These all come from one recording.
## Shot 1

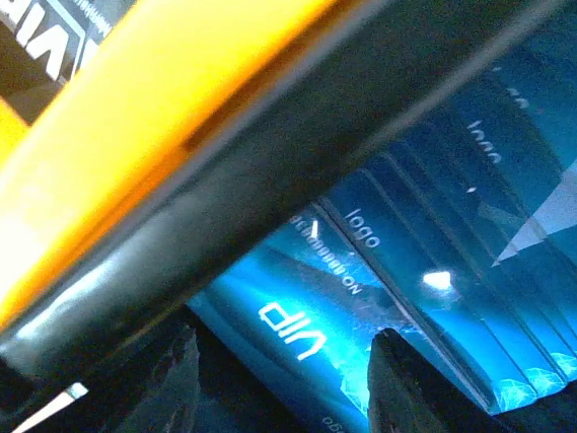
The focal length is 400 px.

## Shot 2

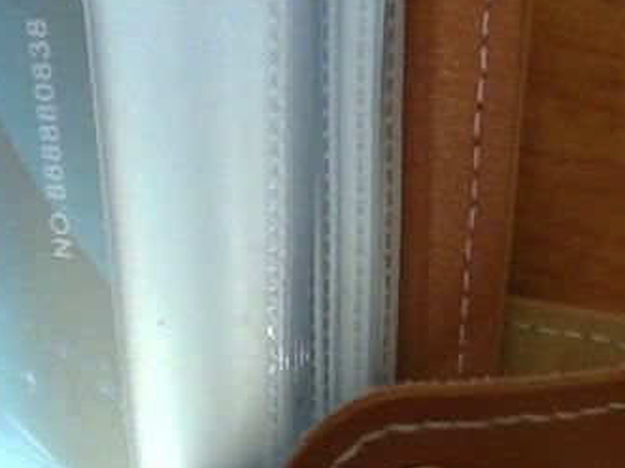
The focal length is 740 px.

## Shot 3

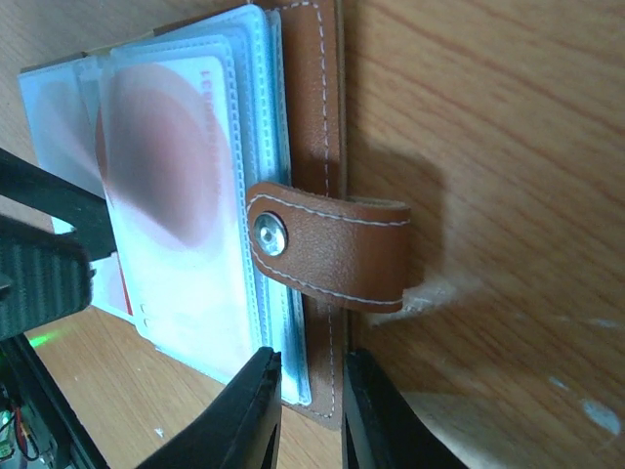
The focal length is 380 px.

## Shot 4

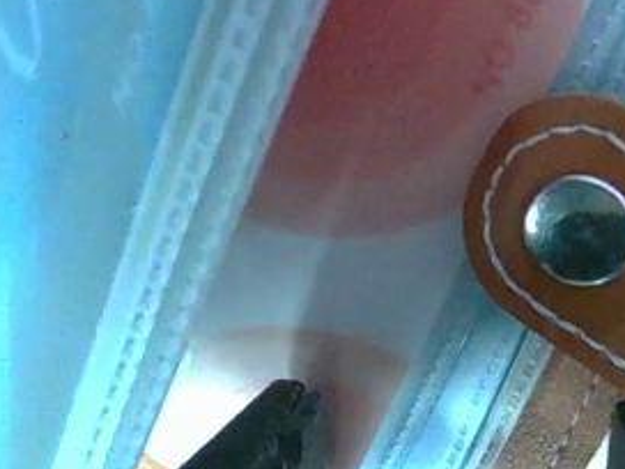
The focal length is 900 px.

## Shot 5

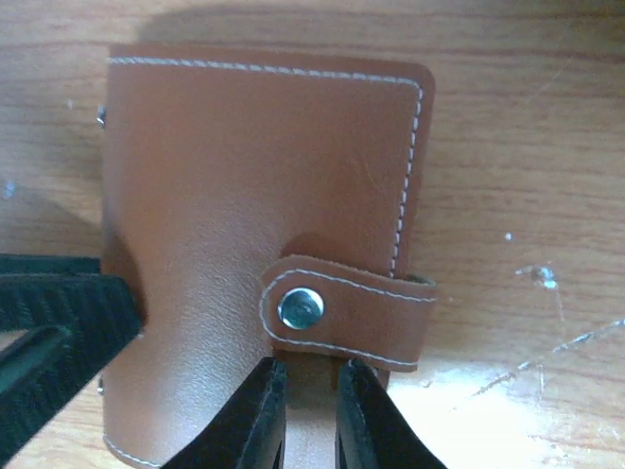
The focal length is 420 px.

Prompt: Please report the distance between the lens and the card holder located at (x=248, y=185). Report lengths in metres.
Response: 0.092 m

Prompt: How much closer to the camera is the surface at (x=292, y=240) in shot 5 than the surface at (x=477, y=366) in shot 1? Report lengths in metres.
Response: 0.025 m

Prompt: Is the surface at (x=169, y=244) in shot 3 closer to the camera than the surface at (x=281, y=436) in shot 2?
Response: No

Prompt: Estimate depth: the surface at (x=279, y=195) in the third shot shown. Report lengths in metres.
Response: 0.077 m

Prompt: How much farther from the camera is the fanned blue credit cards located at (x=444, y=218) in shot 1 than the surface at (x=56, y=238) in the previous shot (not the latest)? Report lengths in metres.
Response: 0.034 m

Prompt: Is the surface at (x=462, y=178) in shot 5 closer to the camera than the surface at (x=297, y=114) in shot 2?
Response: No

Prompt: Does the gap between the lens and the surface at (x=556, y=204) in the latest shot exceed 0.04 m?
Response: Yes

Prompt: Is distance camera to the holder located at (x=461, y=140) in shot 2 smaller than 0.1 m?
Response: Yes

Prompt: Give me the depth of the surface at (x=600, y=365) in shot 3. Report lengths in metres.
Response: 0.064 m

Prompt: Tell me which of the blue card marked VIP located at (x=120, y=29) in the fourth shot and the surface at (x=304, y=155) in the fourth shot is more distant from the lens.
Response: The surface at (x=304, y=155) in the fourth shot

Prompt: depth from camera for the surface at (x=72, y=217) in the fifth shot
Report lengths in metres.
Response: 0.121 m

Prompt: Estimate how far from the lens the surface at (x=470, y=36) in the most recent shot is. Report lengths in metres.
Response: 0.093 m

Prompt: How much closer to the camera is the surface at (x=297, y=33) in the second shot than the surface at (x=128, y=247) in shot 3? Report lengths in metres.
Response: 0.051 m

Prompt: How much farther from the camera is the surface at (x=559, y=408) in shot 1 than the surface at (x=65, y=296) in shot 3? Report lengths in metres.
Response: 0.037 m

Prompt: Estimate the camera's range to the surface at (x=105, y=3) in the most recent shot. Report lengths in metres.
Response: 0.108 m

